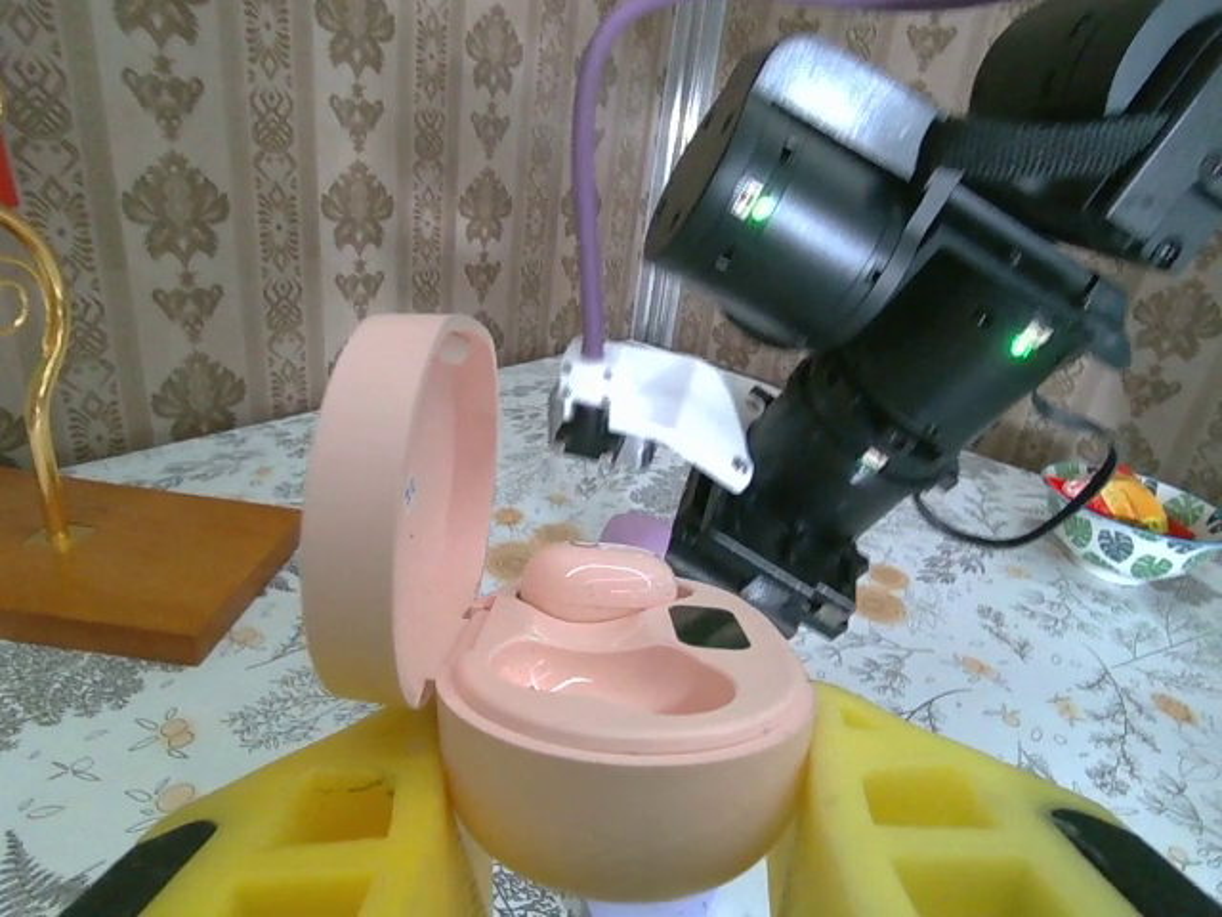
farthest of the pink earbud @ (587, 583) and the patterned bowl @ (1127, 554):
the patterned bowl
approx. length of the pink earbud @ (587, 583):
1.9 cm
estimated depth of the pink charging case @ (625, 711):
6.4 cm
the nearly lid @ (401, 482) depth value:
5.9 cm
